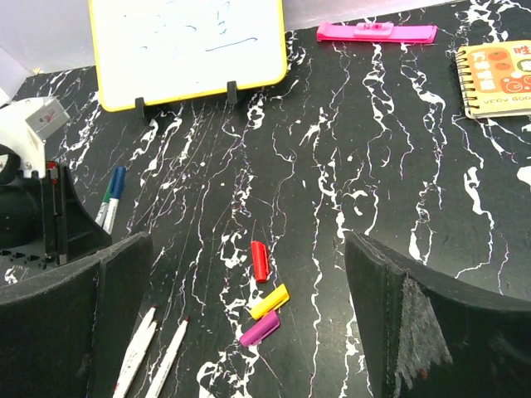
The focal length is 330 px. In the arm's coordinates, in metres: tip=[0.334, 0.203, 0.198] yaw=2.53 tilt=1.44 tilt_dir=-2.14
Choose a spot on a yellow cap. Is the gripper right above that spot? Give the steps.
Yellow cap: pixel (279, 296)
Spot straight below the gripper: (316, 320)
Gap right in the picture ≈ -0.031 m
Gap up in the picture ≈ 0.022 m
Picture right, in the arm's axes = (cos(yaw), sin(yaw)) = (cos(2.53), sin(2.53)) = (-0.819, 0.574)
Picture up, in the arm's axes = (-sin(yaw), cos(yaw)) = (-0.574, -0.819)
Move = gap right × picture right + gap up × picture up = -0.031 × (-0.819, 0.574) + 0.022 × (-0.574, -0.819) = (0.013, -0.036) m
Goal = tip + move = (0.334, 0.203) + (0.013, -0.036) = (0.347, 0.167) m
Length of the move = √(0.013² + (-0.036)²) = 0.038 m
Lined up (within 0.02 m)? 0.038 ≥ 0.02, so no
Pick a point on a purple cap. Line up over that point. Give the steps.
Purple cap: pixel (270, 322)
Spot straight below the gripper: (316, 320)
Gap right in the picture ≈ -0.041 m
Gap up in the picture ≈ -0.001 m
Picture right, in the arm's axes = (cos(yaw), sin(yaw)) = (cos(2.53), sin(2.53)) = (-0.819, 0.574)
Picture up, in the arm's axes = (-sin(yaw), cos(yaw)) = (-0.574, -0.819)
Move = gap right × picture right + gap up × picture up = -0.041 × (-0.819, 0.574) + (-0.001) × (-0.574, -0.819) = (0.034, -0.023) m
Goal = tip + move = (0.334, 0.203) + (0.034, -0.023) = (0.368, 0.180) m
Length of the move = √(0.034² + (-0.023)²) = 0.041 m
Lined up already (within 0.02 m)? 0.041 ≥ 0.02, so no
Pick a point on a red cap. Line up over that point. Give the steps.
Red cap: pixel (259, 249)
Spot straight below the gripper: (316, 320)
Gap right in the picture ≈ -0.050 m
Gap up in the picture ≈ 0.073 m
Picture right, in the arm's axes = (cos(yaw), sin(yaw)) = (cos(2.53), sin(2.53)) = (-0.819, 0.574)
Picture up, in the arm's axes = (-sin(yaw), cos(yaw)) = (-0.574, -0.819)
Move = gap right × picture right + gap up × picture up = -0.050 × (-0.819, 0.574) + 0.073 × (-0.574, -0.819) = (-0.001, -0.088) m
Goal = tip + move = (0.334, 0.203) + (-0.001, -0.088) = (0.333, 0.115) m
Length of the move = √((-0.001)² + (-0.088)²) = 0.088 m
Lined up already (within 0.02 m)? 0.088 ≥ 0.02, so no
